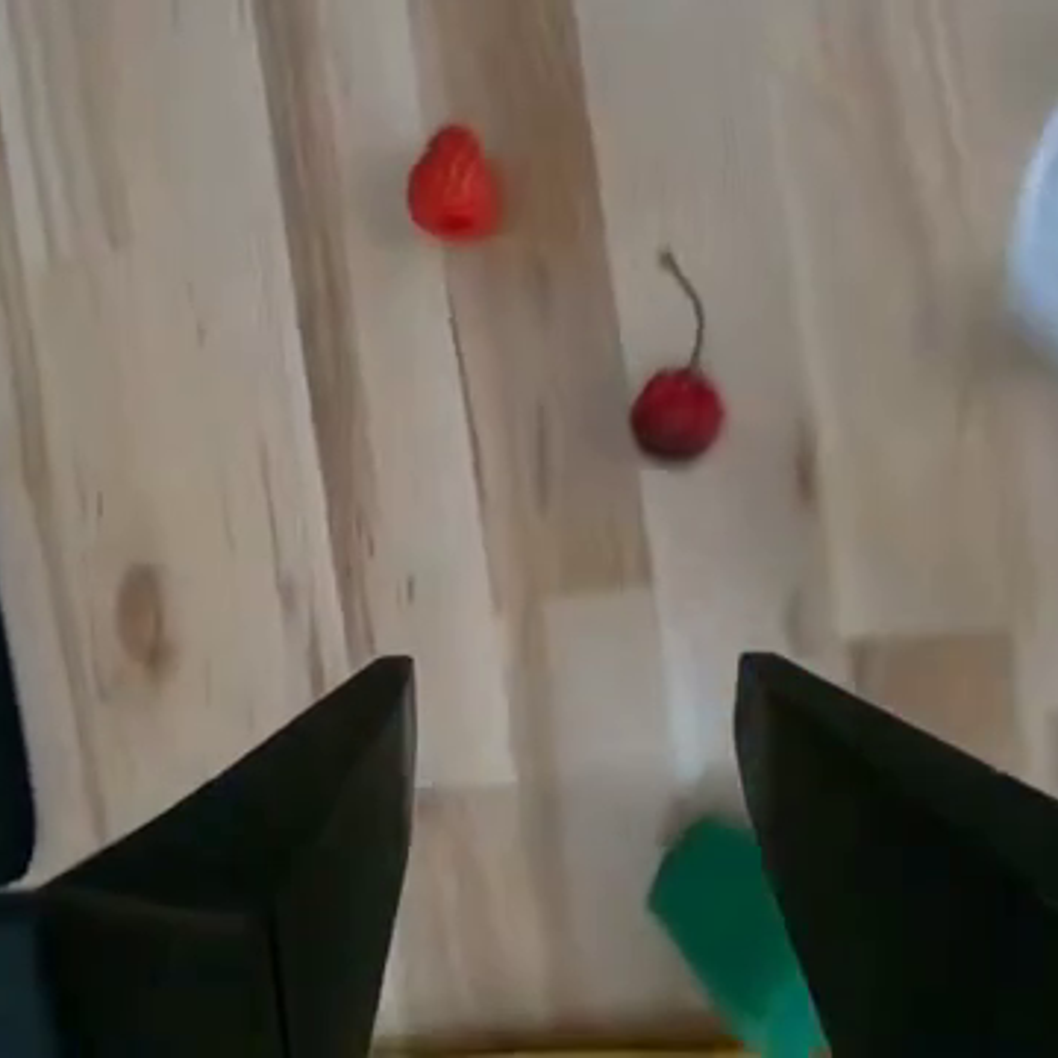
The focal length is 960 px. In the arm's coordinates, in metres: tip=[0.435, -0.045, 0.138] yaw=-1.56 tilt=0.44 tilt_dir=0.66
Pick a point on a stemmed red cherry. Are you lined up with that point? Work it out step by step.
Stemmed red cherry: pixel (680, 412)
Spot straight below the gripper: (691, 598)
Offset right in the image ≈ -0.002 m
Offset up in the image ≈ 0.045 m
Image right, in the arm's axes = (cos(yaw), sin(yaw)) = (cos(-1.56), sin(-1.56)) = (0.011, -1.000)
Image up, in the arm's axes = (-sin(yaw), cos(yaw)) = (1.000, 0.011)
Move = offset right * image right + offset up * image up = -0.002 * (0.011, -1.000) + 0.045 * (1.000, 0.011) = (0.045, 0.002) m
New position = tip + move = (0.435, -0.045) + (0.045, 0.002) = (0.480, -0.043) m
Length of the move = sqrt(0.045^2 + 0.002^2) = 0.045 m
Lined up (within 0.02 m)? 0.045 >= 0.02, so no
